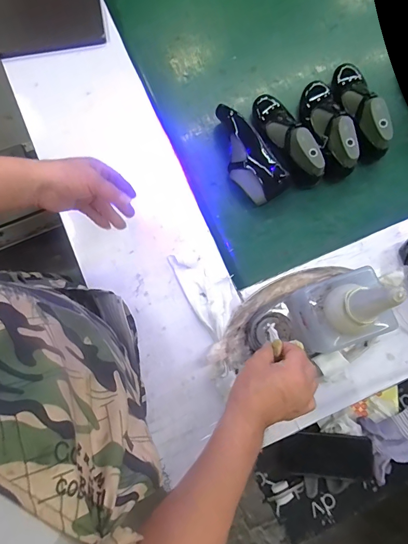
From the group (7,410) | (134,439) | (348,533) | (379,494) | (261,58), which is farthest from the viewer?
(348,533)

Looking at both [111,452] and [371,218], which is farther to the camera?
[371,218]

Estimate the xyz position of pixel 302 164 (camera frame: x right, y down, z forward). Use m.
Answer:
(0.188, -0.205, 0.676)

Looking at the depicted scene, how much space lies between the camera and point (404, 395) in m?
0.709

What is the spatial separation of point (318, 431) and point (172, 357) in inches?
12.75

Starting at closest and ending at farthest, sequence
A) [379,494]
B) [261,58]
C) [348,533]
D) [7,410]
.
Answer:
[7,410] → [379,494] → [261,58] → [348,533]

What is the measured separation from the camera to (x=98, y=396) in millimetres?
297

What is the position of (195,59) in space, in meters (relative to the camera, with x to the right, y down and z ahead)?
(-0.019, -0.481, 0.802)

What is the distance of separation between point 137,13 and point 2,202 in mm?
650

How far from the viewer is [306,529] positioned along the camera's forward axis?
0.666 meters

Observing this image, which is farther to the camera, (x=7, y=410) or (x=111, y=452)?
(x=111, y=452)

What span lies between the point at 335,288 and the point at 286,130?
35.7 cm

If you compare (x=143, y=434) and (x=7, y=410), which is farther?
(x=143, y=434)

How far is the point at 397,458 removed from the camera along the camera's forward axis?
0.647 meters

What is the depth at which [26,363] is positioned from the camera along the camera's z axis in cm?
25.2

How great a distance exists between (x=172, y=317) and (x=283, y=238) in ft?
0.896

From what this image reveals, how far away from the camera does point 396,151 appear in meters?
0.751

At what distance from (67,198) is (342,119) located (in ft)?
1.722

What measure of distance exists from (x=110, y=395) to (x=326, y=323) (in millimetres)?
323

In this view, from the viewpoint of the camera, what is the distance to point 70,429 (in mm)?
231

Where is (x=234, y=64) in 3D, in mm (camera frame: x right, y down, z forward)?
(70, -473, 806)

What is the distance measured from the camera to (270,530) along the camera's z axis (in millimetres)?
1230

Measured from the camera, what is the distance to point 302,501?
670 millimetres
